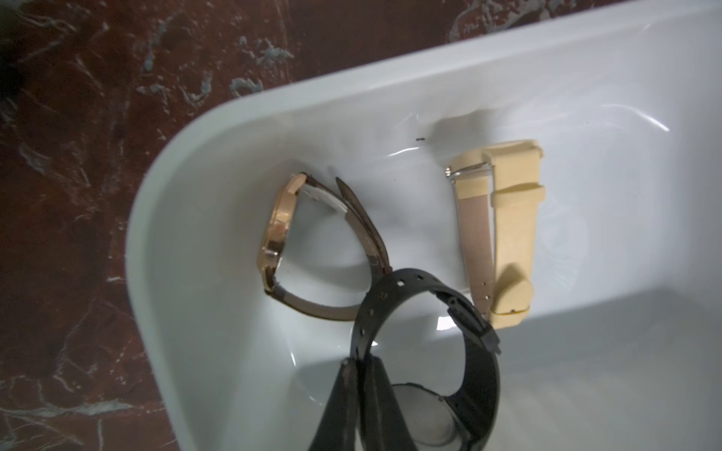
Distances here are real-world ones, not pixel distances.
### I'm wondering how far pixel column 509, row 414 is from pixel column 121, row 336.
That's roughly 22.2 cm.

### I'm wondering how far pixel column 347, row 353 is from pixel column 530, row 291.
That's roughly 9.8 cm.

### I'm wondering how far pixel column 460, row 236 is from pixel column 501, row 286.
That's roughly 3.6 cm.

